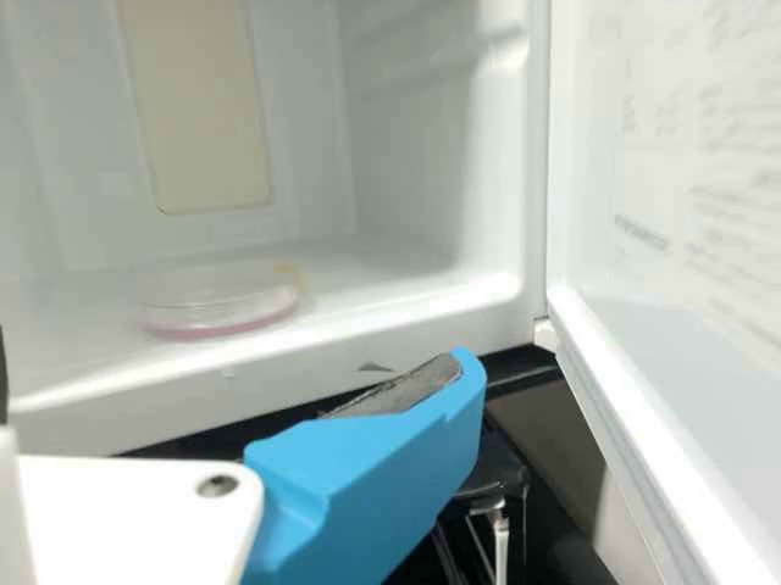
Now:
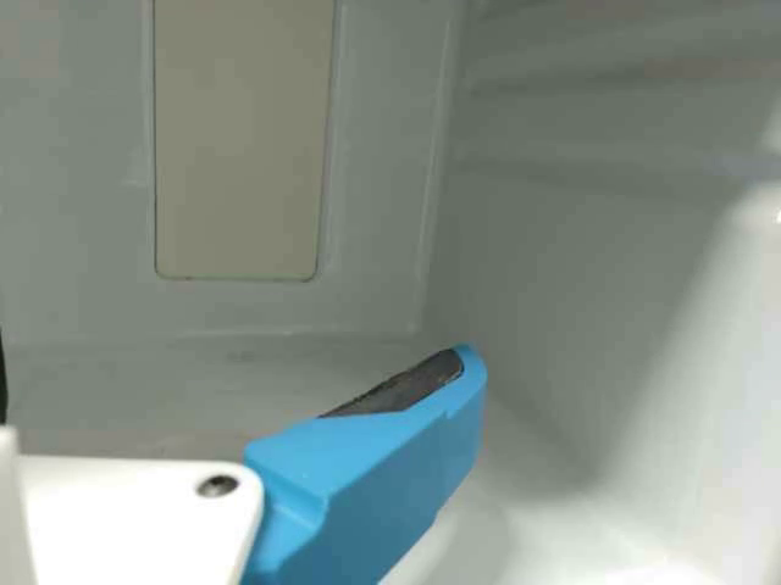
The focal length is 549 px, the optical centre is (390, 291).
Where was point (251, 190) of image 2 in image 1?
[213, 141]
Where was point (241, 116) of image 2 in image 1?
[195, 90]
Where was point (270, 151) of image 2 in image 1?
[220, 111]
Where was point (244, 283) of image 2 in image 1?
[221, 209]
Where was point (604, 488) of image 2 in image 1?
[459, 261]
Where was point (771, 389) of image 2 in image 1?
[502, 158]
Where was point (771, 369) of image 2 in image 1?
[500, 148]
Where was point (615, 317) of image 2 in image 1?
[444, 157]
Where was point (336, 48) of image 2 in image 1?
[250, 31]
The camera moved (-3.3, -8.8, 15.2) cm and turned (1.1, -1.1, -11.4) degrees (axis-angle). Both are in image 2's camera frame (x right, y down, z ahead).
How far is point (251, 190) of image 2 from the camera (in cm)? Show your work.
Same point in image 1: (213, 141)
Lens distortion: small
Without the rotation = (213, 141) rotated by (-1.1, 1.1, 11.4) degrees = (257, 122)
Disparity in y = 122 − 190 = -68 px
Pixels from centre = 122 − 291 = -169 px
Depth = (focal length × move down − pixels from centre × move ahead) / disparity = (549 × (-8.8) − (-169) × 15.2) / (-68) = (-4831.2 − (-2568.8)) / (-68) = -2262.4 / (-68) = 33.3 cm
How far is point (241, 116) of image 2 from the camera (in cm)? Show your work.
Same point in image 1: (195, 90)
Lens distortion: small
Without the rotation = (195, 90) rotated by (-1.1, 1.1, 11.4) degrees = (250, 70)
Disparity in y = 70 − 116 = -46 px
Pixels from centre = 70 − 291 = -221 px
Depth = (focal length × move down − pixels from centre × move ahead) / disparity = (549 × (-8.8) − (-221) × 15.2) / (-46) = (-4831.2 − (-3359.2)) / (-46) = -1472 / (-46) = 32.0 cm
